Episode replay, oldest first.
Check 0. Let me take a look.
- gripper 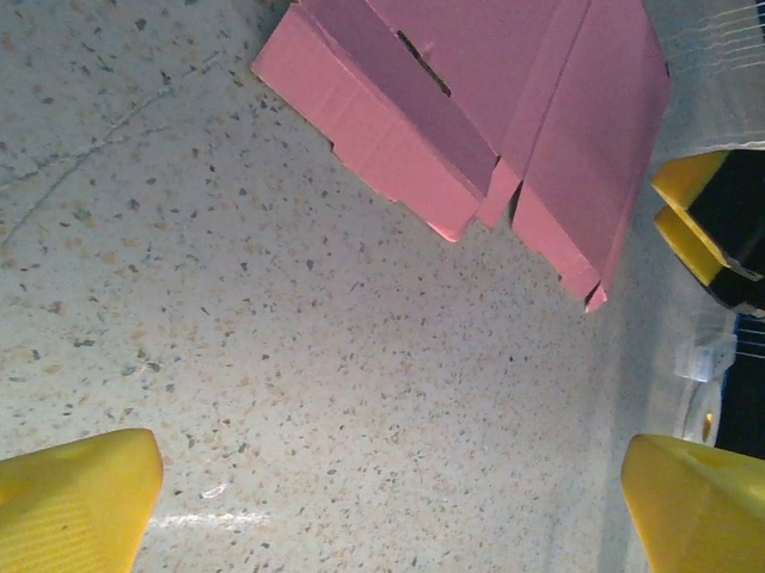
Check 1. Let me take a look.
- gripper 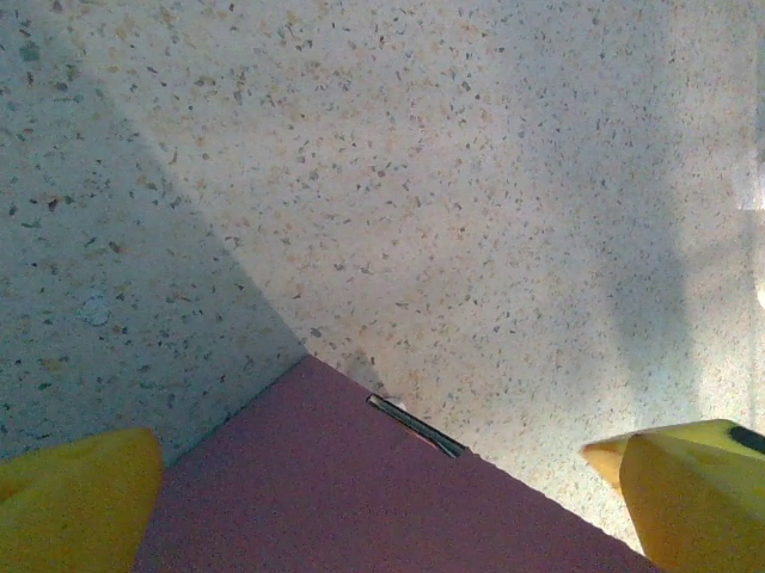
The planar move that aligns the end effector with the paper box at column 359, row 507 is one centimetre to the left and two centimetres down.
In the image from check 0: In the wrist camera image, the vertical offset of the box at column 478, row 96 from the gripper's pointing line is five centimetres up.
